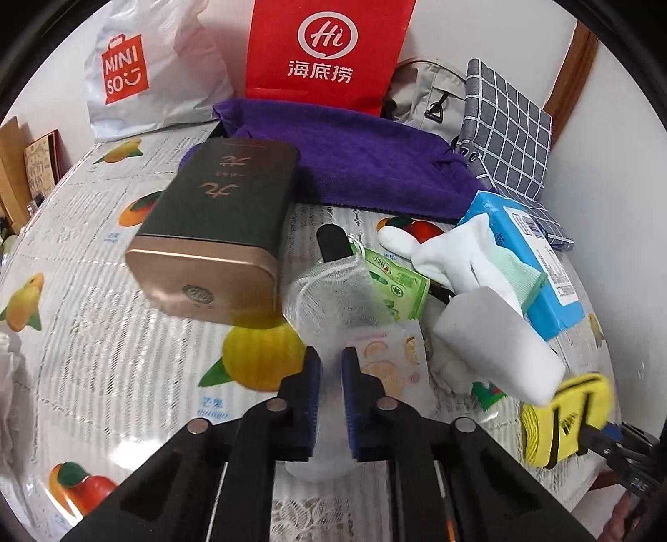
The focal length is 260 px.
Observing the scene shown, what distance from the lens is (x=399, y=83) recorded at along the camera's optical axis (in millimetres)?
337

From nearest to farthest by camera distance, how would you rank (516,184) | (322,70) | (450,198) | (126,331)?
1. (126,331)
2. (450,198)
3. (322,70)
4. (516,184)

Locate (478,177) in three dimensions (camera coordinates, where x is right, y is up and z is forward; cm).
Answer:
(21.7, 16.4, 30.2)

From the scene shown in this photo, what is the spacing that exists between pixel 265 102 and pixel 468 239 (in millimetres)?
331

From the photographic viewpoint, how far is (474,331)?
4.51 inches

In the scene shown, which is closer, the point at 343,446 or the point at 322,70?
the point at 343,446

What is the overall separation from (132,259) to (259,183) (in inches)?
3.13

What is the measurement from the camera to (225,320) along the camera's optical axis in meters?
0.140

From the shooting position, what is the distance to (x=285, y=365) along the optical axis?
0.468 feet

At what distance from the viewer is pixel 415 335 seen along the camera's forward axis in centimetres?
14.5

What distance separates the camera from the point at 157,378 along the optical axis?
118 millimetres

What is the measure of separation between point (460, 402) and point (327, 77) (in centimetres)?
43.4

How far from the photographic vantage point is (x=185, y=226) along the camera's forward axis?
0.343 ft

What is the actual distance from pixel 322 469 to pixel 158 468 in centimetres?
9.1

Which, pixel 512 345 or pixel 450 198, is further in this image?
pixel 450 198

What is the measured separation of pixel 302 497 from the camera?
10.2cm

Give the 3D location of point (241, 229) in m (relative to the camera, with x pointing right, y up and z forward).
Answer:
(-0.040, 0.028, 0.110)
